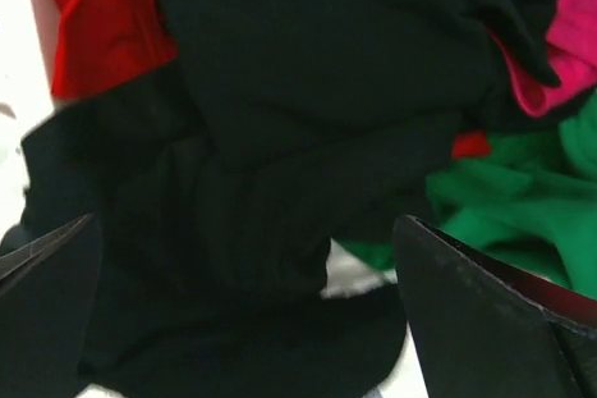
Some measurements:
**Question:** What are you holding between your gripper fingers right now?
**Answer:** Nothing, the gripper is open

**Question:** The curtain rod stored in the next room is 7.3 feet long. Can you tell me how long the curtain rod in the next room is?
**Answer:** The curtain rod is 7.3 feet long.

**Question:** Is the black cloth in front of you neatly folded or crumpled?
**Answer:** Crumpled

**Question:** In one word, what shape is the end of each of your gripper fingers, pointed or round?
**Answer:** Pointed

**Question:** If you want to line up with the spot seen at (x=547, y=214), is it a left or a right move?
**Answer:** right

